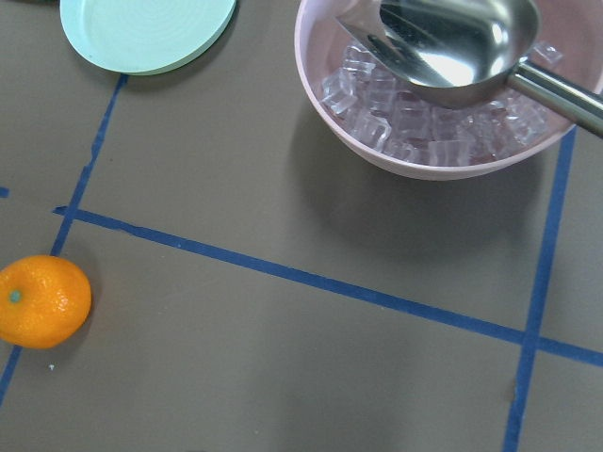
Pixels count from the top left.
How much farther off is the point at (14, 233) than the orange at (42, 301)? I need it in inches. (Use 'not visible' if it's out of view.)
2.8
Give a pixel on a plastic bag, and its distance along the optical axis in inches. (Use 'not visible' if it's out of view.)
not visible
